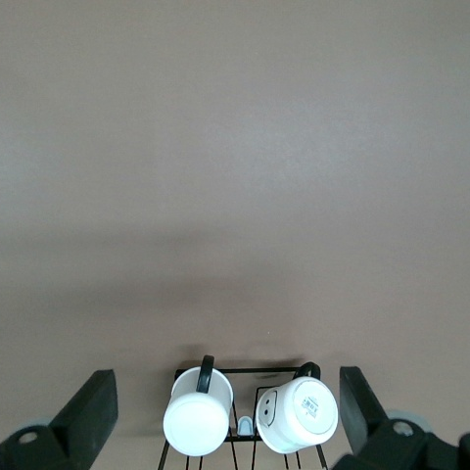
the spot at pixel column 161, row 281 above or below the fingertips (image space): above
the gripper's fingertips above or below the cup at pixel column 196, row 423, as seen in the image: above
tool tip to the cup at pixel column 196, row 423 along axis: 30.0 centimetres
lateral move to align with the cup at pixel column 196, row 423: 6.1 centimetres left
